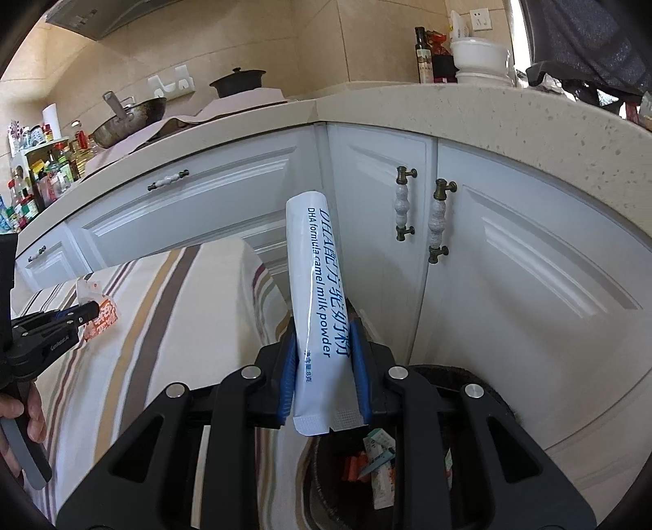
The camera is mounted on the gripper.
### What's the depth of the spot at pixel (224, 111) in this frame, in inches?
21.6 inches

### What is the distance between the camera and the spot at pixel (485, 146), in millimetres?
171 millimetres

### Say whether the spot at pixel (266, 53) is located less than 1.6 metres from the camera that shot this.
yep

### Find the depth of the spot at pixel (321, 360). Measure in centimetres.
10.1 centimetres

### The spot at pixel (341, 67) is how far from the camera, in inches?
22.8 inches

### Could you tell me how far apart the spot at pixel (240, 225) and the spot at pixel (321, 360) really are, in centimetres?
61.4 centimetres

